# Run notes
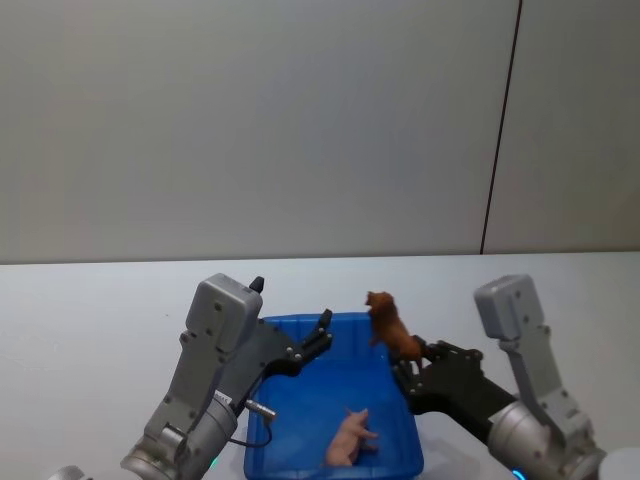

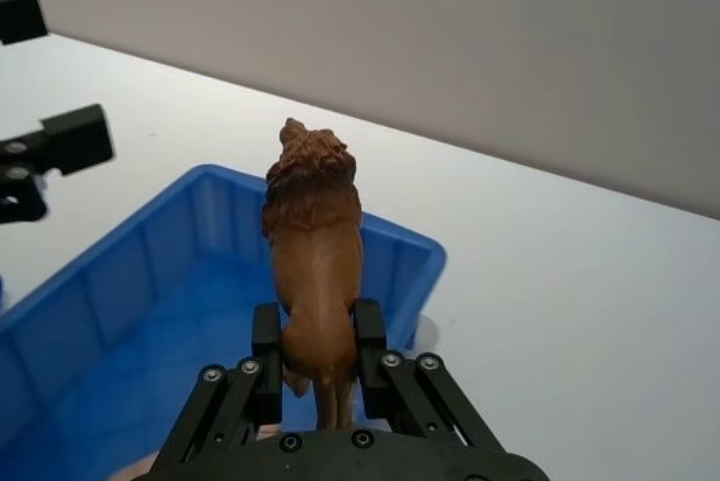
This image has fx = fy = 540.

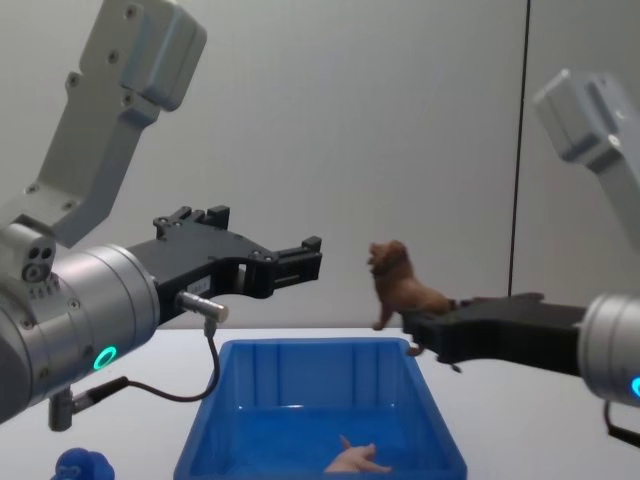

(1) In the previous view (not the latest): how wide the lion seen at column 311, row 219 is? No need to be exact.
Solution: Probably around 1 inch.
